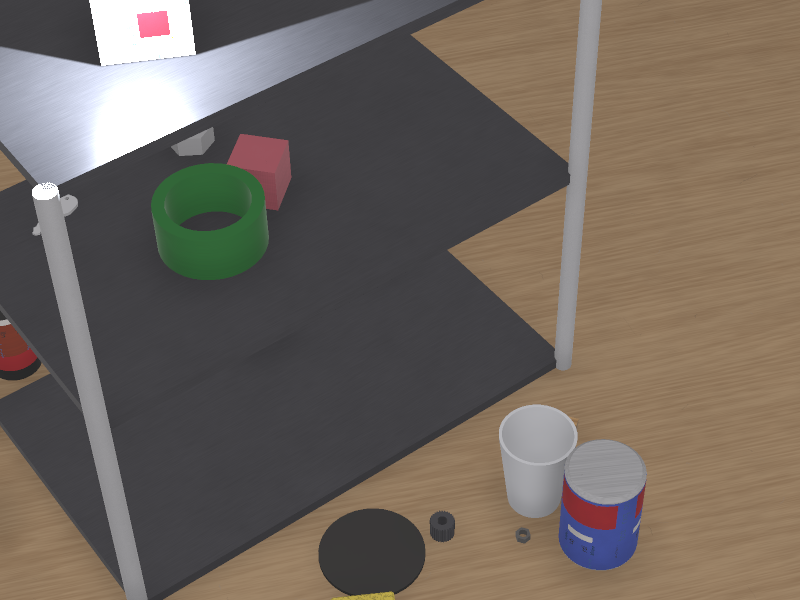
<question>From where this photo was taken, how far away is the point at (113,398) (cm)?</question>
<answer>139</answer>
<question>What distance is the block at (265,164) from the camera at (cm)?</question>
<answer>151</answer>
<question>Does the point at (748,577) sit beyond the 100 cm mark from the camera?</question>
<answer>yes</answer>
